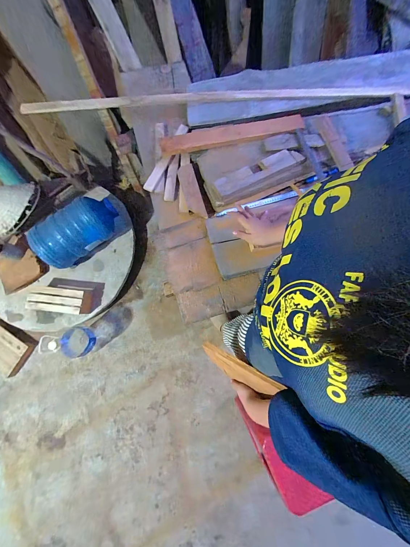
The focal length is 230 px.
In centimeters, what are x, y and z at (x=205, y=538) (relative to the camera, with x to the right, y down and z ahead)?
(0.3, 137.8, 120.3)

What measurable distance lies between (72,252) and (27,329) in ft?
1.821

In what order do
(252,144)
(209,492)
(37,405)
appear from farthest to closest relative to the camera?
1. (37,405)
2. (209,492)
3. (252,144)

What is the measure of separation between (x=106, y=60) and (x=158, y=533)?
7.736 feet

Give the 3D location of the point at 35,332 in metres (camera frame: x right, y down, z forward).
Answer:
(-0.999, 0.345, 1.367)

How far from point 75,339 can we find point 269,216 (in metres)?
1.165

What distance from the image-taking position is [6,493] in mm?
1284

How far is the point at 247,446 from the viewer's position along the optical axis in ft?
4.266

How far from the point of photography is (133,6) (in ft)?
3.230

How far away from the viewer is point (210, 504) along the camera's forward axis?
4.018 feet

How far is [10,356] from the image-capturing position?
138.9cm

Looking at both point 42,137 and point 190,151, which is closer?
point 190,151

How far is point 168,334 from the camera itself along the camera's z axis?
4.725 feet

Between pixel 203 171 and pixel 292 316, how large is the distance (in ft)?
2.596

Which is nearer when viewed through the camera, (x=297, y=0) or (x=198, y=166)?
(x=198, y=166)

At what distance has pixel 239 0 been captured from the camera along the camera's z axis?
4.204 feet

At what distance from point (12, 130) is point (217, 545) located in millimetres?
2410

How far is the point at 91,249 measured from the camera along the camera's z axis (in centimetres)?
133.7

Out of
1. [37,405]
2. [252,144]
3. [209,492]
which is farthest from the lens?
[37,405]

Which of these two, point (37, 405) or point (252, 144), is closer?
point (252, 144)

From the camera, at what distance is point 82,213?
1.269 meters

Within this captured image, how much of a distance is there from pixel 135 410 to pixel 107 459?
0.895 ft

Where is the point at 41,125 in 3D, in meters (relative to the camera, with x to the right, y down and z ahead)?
(-0.914, -0.827, 1.295)
